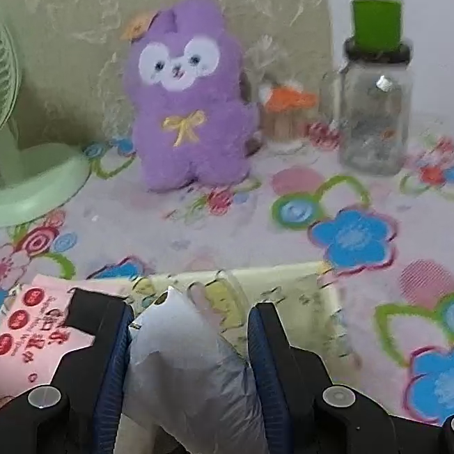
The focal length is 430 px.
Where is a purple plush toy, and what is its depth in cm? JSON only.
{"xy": [191, 131], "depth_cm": 44.4}
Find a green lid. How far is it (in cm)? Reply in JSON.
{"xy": [377, 18], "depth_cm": 34.8}
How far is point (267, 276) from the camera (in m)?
0.228
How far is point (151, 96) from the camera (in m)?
0.454
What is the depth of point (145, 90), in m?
0.459
